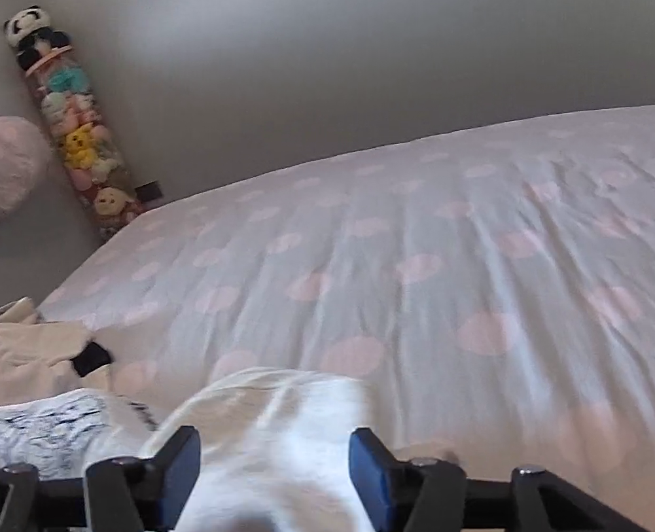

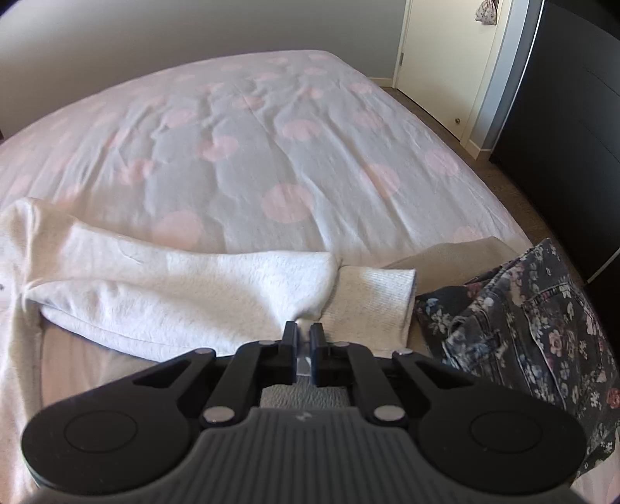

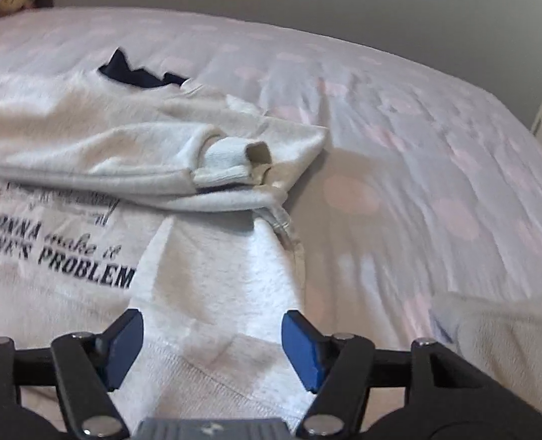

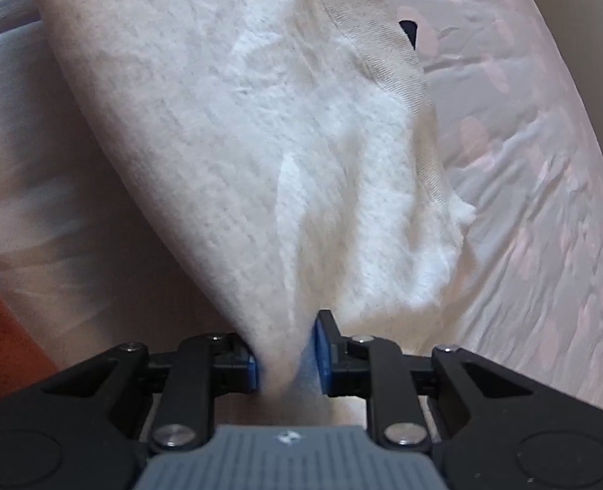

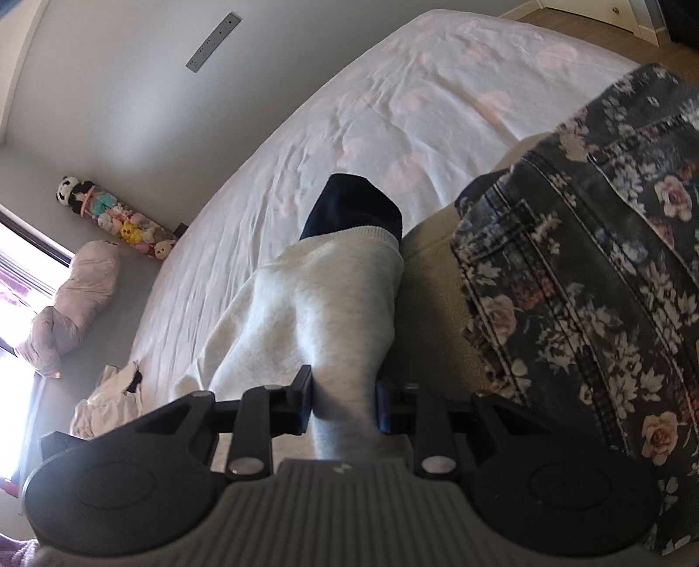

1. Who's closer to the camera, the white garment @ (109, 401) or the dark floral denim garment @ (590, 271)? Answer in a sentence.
The dark floral denim garment is closest.
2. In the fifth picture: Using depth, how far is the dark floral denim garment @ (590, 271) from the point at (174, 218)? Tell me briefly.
~106.6 inches
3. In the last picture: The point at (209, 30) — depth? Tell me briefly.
49.8 inches.
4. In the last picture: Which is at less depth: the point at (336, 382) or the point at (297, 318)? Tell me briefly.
The point at (336, 382), I think.
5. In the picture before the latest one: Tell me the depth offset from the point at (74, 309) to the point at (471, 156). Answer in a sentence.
It's 9.2 inches farther away.
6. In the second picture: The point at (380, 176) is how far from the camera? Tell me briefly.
Around 16.4 inches.
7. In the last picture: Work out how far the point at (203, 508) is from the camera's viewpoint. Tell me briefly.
Maybe 1.6 inches.
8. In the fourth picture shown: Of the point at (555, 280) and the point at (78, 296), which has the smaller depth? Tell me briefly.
The point at (78, 296).
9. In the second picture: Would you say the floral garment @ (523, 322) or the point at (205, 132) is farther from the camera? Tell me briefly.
Looks like the point at (205, 132).
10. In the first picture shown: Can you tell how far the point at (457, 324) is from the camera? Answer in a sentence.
The depth is 20.5 inches.
